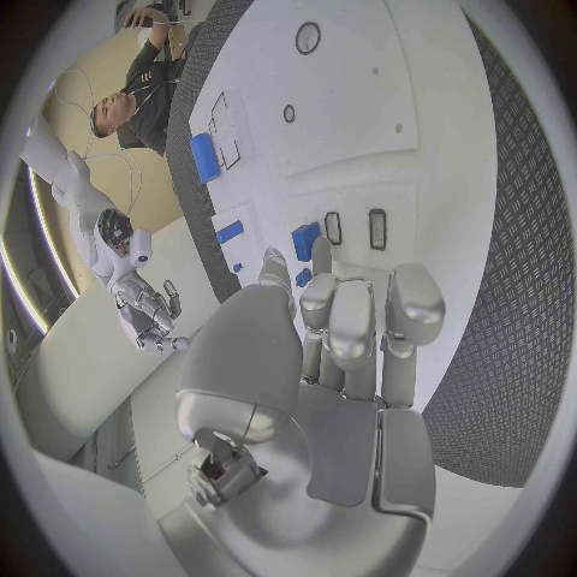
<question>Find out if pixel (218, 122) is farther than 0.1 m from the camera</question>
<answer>Yes</answer>
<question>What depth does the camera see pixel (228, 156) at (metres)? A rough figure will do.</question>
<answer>Looks like 0.16 m.</answer>
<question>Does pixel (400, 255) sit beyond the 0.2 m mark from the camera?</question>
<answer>No</answer>
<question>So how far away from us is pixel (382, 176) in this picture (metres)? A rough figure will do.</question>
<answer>About 0.08 m.</answer>
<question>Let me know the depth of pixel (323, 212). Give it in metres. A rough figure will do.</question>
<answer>Its depth is about 0.13 m.</answer>
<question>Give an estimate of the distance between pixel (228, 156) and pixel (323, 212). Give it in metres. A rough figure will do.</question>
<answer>It's about 0.13 m.</answer>
